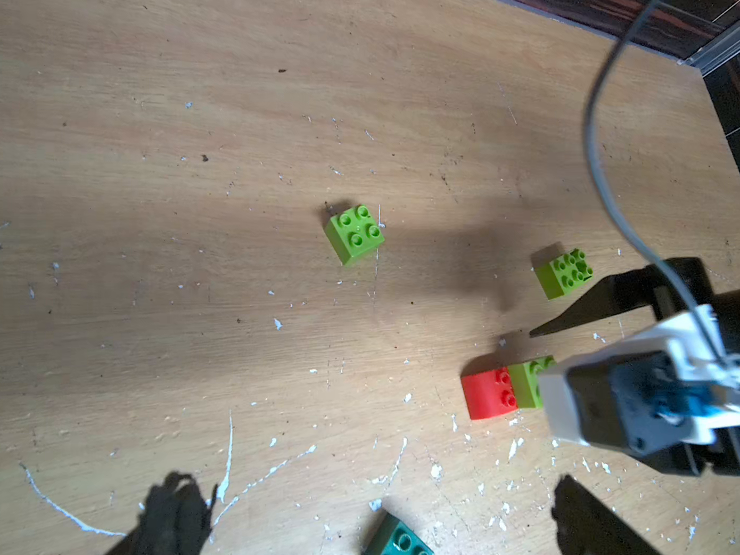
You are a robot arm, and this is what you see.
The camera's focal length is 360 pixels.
- Find the depth of the lime green lego brick at (352,231). In cm, please. Roughly is fine.
- 26 cm
- Looking at the red plastic brick at (490,397), how wide is it? In cm, please. Roughly is fine.
- 4 cm
- How much is the width of the lime green lego brick at (352,231)? In cm, please. Roughly is fine.
- 4 cm
- How far is the red plastic brick at (490,397) from where the picture was taken? In cm, please. Roughly is fine.
- 27 cm
